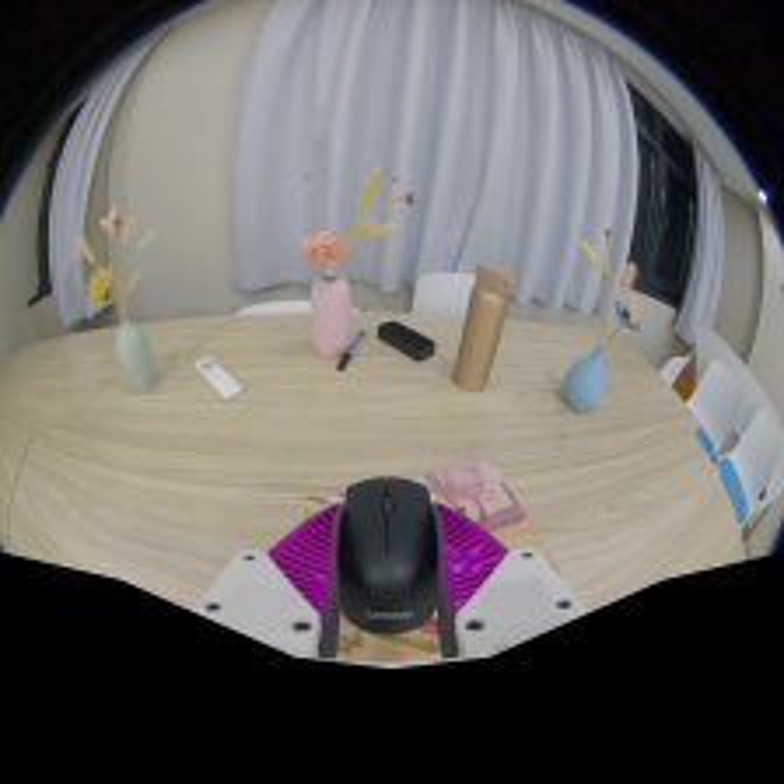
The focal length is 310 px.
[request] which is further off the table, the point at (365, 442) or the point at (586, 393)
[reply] The point at (586, 393) is higher.
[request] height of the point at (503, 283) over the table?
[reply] It's 199 millimetres up.
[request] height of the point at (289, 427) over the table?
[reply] It's 0 millimetres up.
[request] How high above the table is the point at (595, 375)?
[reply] It's 89 millimetres up.
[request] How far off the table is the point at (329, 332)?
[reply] Its height is 58 millimetres.
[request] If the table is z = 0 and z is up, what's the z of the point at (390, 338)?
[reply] Its height is 18 millimetres.
